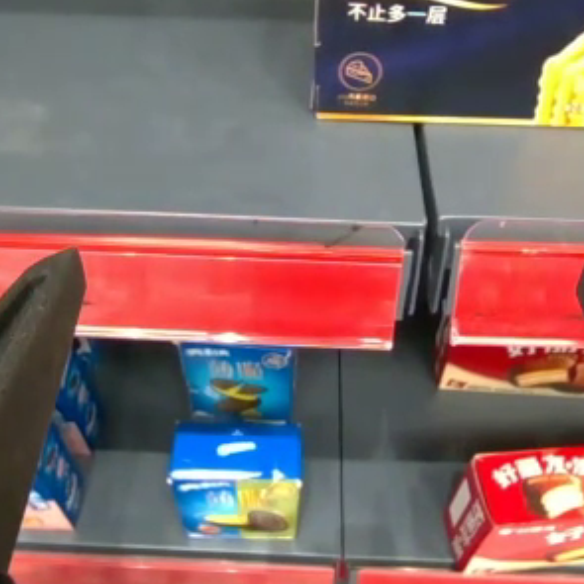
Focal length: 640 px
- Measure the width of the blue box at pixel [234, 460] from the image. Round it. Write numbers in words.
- Ten centimetres.
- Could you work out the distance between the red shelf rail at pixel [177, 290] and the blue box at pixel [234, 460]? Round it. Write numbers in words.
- Twenty-six centimetres.
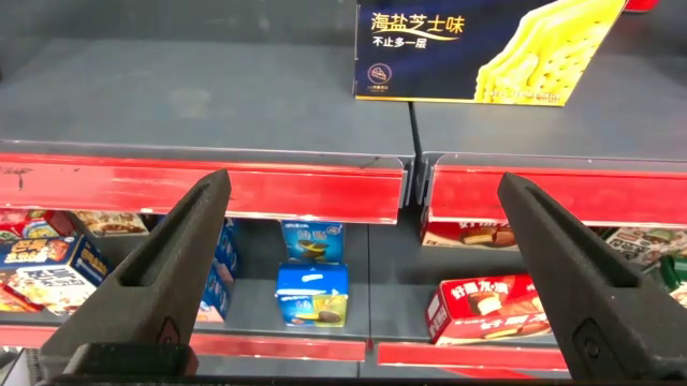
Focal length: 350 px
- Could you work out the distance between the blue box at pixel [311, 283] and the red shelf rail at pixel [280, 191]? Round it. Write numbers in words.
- Twenty-six centimetres.
